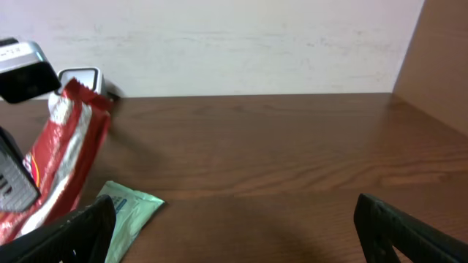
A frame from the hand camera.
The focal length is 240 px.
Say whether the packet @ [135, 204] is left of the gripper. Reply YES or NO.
YES
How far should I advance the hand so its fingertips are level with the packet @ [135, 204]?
Looking down the gripper's axis, the fingertips are behind the packet @ [135, 204] by 14.8 centimeters.
